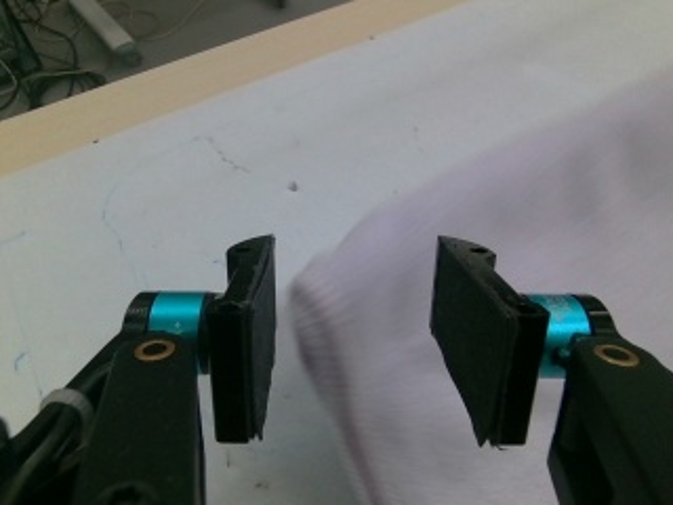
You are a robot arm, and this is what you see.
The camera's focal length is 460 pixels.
Question: Not the pixel distance, the real one: how far is the surface at 316,175 from the surface at 192,76?
Options: 36mm | 67mm | 19mm | 126mm
Answer: 126mm

Question: Straight-line distance, the surface at 449,177 to the surface at 354,394?
Options: 77mm | 45mm | 129mm
Answer: 129mm

Question: Give me the depth of the surface at 354,394.
Options: 389mm | 86mm | 825mm | 183mm
Answer: 183mm

Question: The surface at 453,417 from the surface at 671,230, distance?
Options: 71mm | 153mm
Answer: 153mm

Question: At what distance from the camera does the surface at 449,177 appear?
Options: 249mm | 84mm | 144mm
Answer: 249mm

Question: Would the surface at 316,175 be more than 510mm from the camera in this shot?
Options: Yes | No
Answer: No

Question: Does the surface at 192,76 appear closer to the camera than the surface at 348,192 in this picture?
Options: No | Yes
Answer: No

